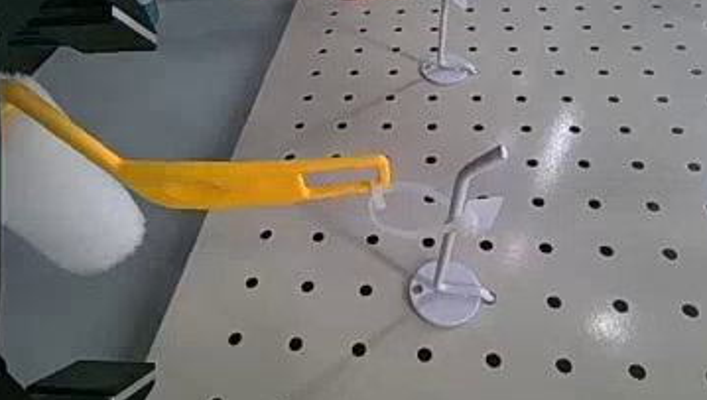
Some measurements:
(1) what is distance between the hook at (449, 245) and the spot at (552, 211)
Reply in plain English.
Solution: Around 9.3 cm, point to point.
(2) Let me know whether the spot at (388, 219) is farther from the camera than 33 cm.
Solution: Nope.
